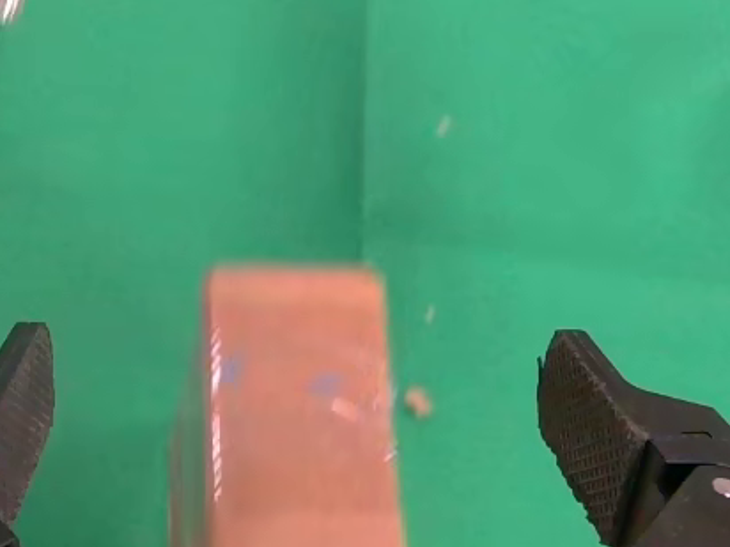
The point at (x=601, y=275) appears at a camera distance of 57 centimeters.
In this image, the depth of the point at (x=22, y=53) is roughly 56 centimeters.
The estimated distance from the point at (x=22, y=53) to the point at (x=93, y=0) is 7 centimeters.
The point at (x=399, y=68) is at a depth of 62 centimeters.
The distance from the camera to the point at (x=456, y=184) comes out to 58 centimeters.
